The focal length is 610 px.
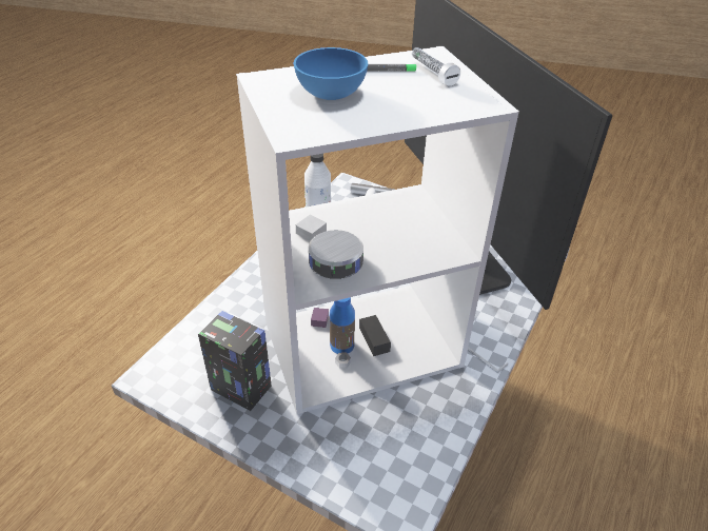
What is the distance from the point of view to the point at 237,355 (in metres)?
0.964

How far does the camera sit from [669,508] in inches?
65.03

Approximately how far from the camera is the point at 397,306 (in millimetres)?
1240

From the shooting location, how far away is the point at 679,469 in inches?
68.48

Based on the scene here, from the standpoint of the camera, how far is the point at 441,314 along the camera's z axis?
1157 millimetres

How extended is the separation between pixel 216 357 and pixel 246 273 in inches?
13.63

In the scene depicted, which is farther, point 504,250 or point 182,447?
point 182,447

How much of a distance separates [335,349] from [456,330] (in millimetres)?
227

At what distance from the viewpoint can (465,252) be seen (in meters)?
0.975

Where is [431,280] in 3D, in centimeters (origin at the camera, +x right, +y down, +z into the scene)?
(14.9, 3.0, 117.1)

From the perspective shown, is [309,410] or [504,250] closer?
[309,410]

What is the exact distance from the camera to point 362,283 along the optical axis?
91.6 centimetres

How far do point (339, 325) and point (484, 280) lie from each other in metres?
0.380

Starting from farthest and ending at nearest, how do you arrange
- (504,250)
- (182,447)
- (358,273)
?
(182,447) > (504,250) > (358,273)

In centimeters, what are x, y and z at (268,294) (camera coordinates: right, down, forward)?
(-15.2, 5.1, 107.3)

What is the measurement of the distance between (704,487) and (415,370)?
1125 millimetres

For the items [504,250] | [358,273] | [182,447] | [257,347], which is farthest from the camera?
[182,447]

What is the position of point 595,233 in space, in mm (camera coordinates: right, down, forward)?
(1010, -134, 2544)

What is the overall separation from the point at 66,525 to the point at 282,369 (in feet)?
3.051

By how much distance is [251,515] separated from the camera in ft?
5.299

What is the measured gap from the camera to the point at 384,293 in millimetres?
1267

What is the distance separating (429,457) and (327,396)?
0.670 feet

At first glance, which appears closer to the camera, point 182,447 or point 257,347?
point 257,347
